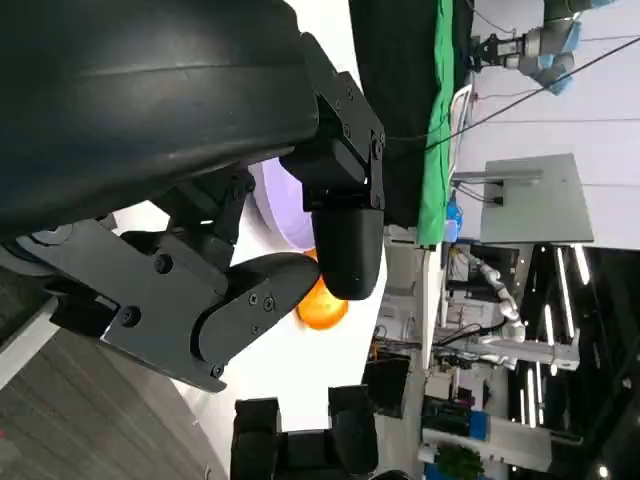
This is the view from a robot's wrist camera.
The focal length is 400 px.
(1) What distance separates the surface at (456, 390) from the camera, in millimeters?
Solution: 5724 mm.
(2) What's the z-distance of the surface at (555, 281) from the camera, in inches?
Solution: 206.8 in.
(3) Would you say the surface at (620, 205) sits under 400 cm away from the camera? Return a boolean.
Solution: True
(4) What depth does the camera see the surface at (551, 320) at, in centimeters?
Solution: 513.7 cm.
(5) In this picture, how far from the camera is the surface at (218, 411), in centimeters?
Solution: 30.3 cm.
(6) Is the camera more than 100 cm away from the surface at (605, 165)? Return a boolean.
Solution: True
